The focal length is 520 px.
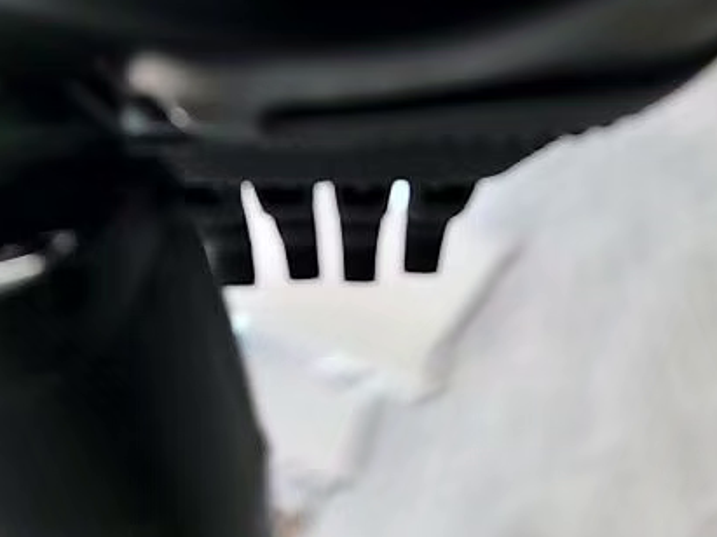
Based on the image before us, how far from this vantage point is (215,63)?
0.156ft

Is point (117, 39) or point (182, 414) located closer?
point (117, 39)

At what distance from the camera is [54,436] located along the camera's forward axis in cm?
6.2

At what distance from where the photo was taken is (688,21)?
0.160ft

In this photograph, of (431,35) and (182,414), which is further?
(182,414)

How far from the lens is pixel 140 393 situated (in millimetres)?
62

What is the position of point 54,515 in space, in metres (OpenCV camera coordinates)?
(-0.040, 0.032, 0.067)

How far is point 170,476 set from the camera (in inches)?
2.68

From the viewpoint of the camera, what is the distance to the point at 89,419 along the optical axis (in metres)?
0.06

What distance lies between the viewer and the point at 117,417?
0.204 ft

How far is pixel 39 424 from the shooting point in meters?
0.06

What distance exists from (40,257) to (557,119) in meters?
0.06

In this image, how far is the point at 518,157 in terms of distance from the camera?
7.7cm

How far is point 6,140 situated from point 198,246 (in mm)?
23

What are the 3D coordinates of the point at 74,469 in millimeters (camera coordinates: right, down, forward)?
(-35, 25, 64)

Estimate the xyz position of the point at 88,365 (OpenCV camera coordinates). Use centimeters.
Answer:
(-3.1, 1.1, 5.8)

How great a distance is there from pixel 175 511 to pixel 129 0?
61mm

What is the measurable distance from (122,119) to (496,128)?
37 millimetres

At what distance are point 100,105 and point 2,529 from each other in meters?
0.06
